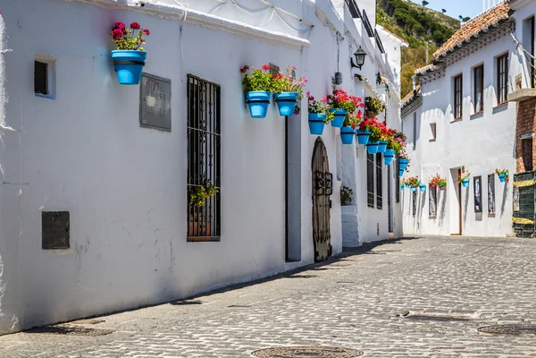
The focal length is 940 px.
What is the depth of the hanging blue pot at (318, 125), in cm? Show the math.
Edges: (317, 112), (317, 135)
True span ~ 37.4 cm
Span in the image = 135 - 112 = 23 px
Distance = focal length * true span / span in the image = 940 * 37.4 / 23 = 1528.5 cm
